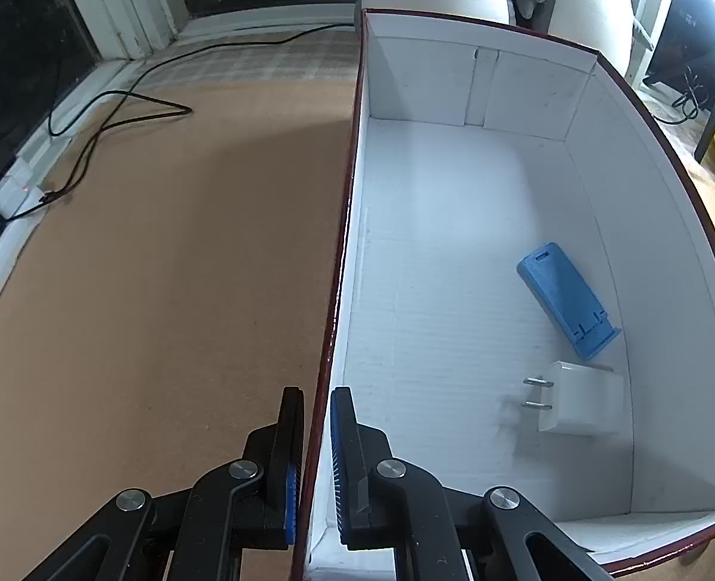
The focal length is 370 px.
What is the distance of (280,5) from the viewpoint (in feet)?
1.340

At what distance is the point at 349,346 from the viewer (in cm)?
19.8

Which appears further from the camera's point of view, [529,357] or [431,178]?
[431,178]

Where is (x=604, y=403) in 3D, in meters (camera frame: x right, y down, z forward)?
(0.134, 0.058, 0.157)

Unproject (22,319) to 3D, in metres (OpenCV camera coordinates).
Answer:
(-0.274, 0.022, 0.207)

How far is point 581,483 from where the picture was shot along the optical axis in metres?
0.158

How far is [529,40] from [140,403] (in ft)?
1.187

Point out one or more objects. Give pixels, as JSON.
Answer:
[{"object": "box", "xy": [671, 158]}]

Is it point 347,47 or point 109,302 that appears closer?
point 109,302

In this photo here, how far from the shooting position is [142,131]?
1.010 feet

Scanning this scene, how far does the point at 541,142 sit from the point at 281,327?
272mm

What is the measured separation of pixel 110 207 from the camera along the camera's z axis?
257 mm

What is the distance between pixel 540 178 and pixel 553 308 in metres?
0.118

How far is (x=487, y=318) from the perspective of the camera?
0.205 m

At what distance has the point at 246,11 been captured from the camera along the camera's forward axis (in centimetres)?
41.1

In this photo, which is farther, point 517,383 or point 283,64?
point 283,64

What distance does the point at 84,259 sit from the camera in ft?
0.762

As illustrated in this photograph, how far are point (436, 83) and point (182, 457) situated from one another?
314 mm
